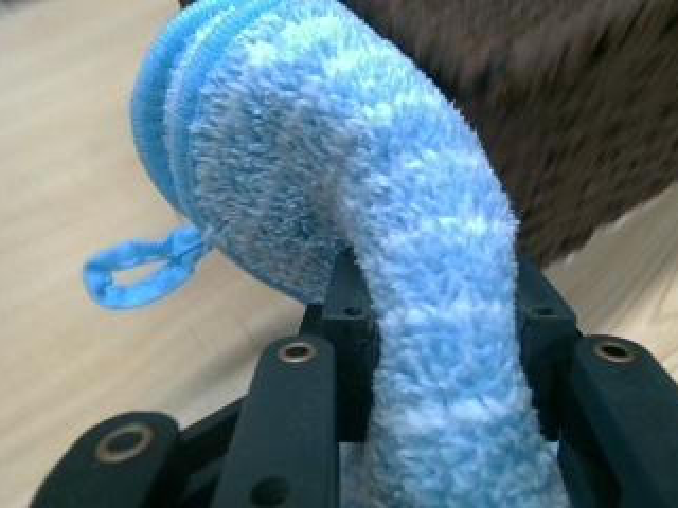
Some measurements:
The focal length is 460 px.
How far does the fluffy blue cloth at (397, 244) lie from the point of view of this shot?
7cm.
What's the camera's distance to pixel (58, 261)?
23cm.
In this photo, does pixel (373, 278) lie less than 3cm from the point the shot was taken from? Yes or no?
No.
